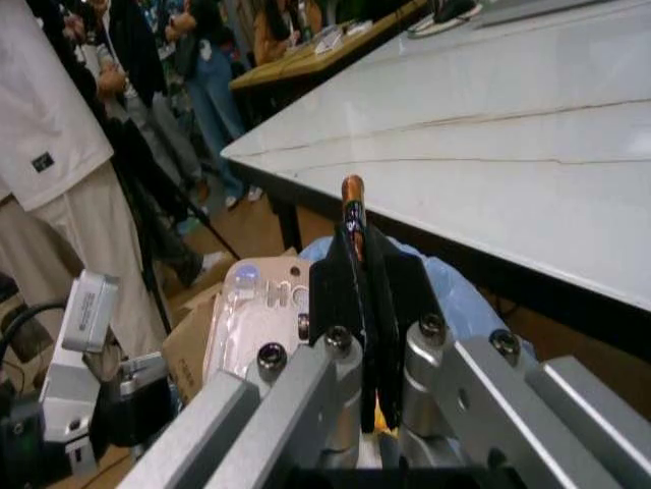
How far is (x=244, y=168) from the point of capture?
2.127 feet

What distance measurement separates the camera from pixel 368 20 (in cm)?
161.2

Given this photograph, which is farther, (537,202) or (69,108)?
(69,108)

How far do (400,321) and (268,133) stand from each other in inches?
26.62

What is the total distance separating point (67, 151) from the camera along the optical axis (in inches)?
37.99

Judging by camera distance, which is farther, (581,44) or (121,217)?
(121,217)

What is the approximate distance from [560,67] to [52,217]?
1285mm

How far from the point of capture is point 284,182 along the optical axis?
1.691ft

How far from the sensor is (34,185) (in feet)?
3.054

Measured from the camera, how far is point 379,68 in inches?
30.21

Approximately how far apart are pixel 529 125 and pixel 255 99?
201.2cm

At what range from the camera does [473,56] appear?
579 millimetres

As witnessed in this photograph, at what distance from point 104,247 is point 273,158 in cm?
85.0

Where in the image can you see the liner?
(453, 291)

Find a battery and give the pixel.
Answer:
[353, 208]

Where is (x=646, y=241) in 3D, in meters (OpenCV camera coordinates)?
(0.201, -0.002, 0.202)

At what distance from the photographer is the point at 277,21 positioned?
2.002 metres

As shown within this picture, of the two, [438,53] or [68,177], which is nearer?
[438,53]

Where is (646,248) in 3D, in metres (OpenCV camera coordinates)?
(0.198, 0.001, 0.199)
